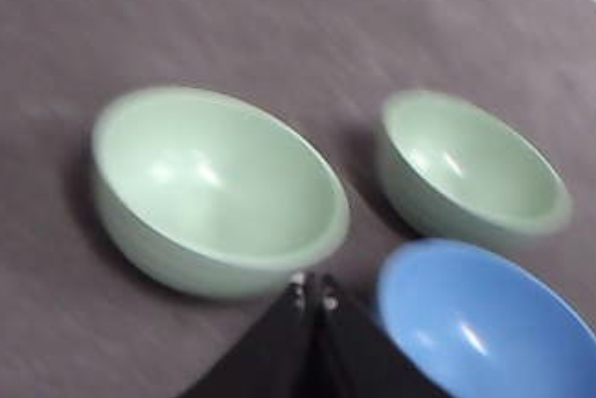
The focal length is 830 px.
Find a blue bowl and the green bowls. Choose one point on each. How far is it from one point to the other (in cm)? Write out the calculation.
Blue bowl: pixel (503, 349), depth ≈ 48.1 cm
Green bowls: pixel (217, 190), depth ≈ 49.3 cm
Offset in the image plane ≈ 18.8 cm
Depth offset = 49.3 − 48.1 = 1.2 cm
Distance = √(offset in the image plane² + depth offset²) = √(18.8² + 1.2²) = 18.8 cm
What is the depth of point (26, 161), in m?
0.47
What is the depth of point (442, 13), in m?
0.93
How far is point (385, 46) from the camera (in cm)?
78.9
